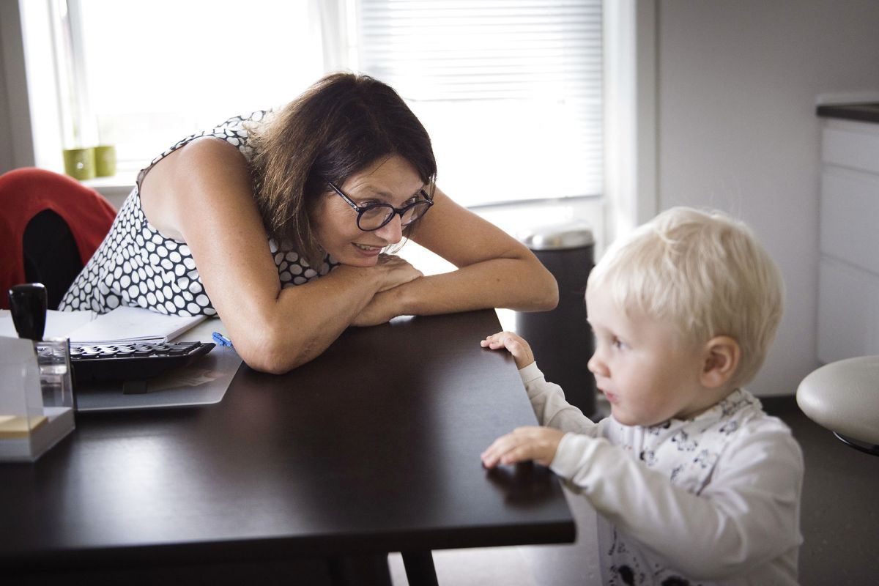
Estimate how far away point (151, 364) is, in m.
1.242
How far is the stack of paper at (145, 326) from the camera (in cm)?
155.4
